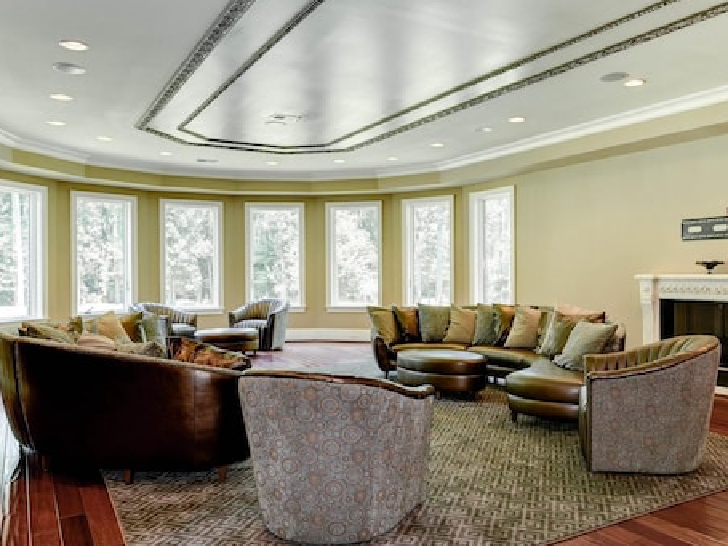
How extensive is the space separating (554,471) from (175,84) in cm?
443

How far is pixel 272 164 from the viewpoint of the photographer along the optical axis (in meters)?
9.46

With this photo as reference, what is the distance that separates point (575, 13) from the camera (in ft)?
12.6

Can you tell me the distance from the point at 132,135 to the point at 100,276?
10.0 ft

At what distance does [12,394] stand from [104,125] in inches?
155

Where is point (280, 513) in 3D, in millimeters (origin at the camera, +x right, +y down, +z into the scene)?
(-381, 1114, 2811)

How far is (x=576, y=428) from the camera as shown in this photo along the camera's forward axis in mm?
4644

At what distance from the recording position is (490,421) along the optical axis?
493cm

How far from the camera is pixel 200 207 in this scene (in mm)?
10731

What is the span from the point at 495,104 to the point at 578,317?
2301 mm

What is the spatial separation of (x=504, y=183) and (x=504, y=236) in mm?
809

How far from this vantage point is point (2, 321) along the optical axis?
8.34m

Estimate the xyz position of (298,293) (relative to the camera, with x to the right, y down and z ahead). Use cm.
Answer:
(-119, 38, 1112)

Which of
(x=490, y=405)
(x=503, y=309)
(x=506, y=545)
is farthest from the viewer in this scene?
(x=503, y=309)

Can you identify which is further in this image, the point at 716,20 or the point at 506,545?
the point at 716,20

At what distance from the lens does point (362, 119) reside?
6.71m

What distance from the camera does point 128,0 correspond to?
382 cm

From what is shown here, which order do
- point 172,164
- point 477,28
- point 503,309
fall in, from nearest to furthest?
point 477,28 → point 503,309 → point 172,164

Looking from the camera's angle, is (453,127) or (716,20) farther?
(453,127)

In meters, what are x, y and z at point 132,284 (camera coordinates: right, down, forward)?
(-3.70, 0.18, 9.92)

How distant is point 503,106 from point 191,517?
4.76 metres

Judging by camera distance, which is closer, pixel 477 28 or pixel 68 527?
pixel 68 527

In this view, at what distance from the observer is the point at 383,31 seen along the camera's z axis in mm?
4178
